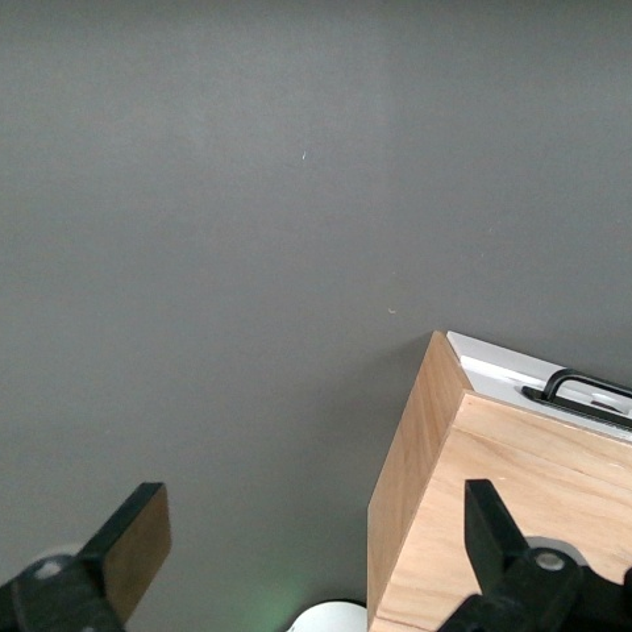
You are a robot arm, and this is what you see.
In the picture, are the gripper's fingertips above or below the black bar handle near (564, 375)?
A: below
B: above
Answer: A
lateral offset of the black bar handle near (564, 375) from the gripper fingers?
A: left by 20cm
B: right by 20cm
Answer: B
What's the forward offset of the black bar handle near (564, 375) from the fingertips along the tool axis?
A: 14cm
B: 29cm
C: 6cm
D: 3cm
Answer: B
